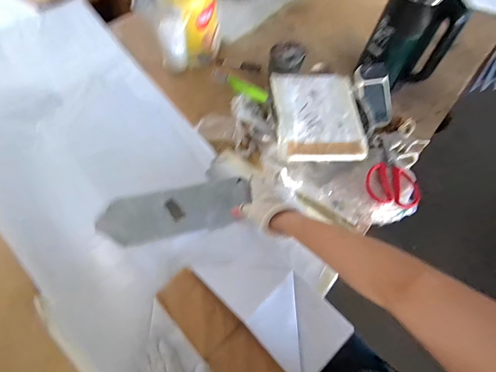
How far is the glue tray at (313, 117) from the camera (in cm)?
56.6
